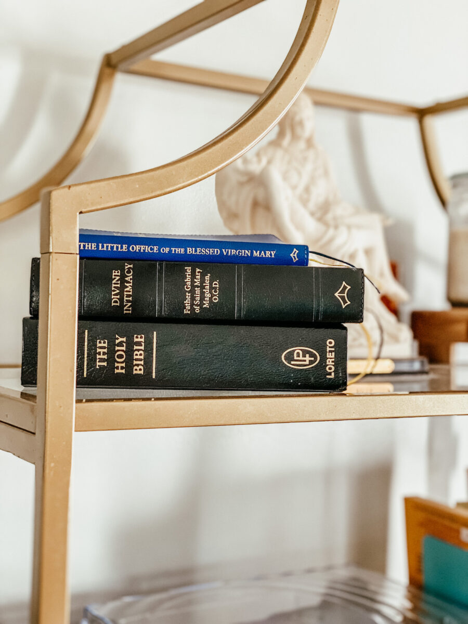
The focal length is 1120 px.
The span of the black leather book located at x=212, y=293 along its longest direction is 7 in.
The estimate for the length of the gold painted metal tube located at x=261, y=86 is 9 in.
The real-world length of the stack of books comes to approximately 7 in.
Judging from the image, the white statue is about 8 in long.
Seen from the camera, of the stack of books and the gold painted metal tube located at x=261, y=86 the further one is the gold painted metal tube.
